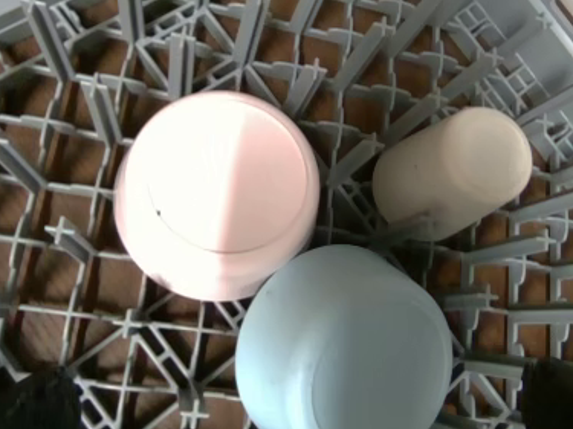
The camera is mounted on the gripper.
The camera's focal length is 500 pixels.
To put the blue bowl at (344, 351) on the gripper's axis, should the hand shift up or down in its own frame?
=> The gripper should go down.
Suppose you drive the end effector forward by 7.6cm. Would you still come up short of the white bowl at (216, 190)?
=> yes
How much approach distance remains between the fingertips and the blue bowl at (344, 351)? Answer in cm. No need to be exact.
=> That'd be 11cm.
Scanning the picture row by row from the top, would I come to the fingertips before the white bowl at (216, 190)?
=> No.
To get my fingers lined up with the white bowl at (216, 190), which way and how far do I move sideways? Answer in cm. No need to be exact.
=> Something like 4cm to the left.
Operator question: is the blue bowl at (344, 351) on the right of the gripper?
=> yes
